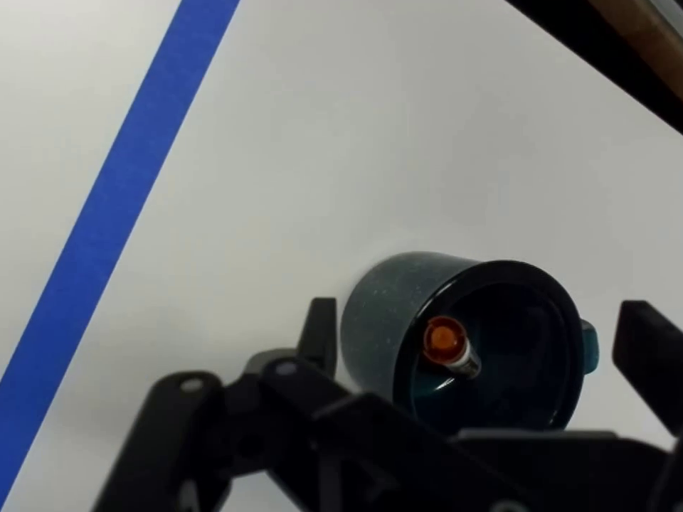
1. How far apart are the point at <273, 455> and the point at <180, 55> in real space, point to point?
About 21.3 cm.
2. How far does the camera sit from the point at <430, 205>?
Its depth is about 31.3 cm.
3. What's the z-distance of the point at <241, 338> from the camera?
Somewhere near 28.9 cm.
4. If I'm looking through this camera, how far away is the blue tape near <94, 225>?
I'd estimate 26.0 cm.
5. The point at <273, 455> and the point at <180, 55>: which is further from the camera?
The point at <180, 55> lies farther out.
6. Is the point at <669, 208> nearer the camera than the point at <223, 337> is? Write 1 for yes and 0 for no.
0
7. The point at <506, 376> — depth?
Its depth is about 28.3 cm.
